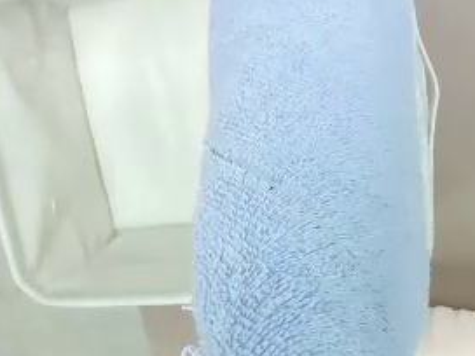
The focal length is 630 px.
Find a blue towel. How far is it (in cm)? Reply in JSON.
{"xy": [311, 250], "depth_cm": 11.7}
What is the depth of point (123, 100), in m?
0.506
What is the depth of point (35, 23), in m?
0.450
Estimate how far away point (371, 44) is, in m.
0.131
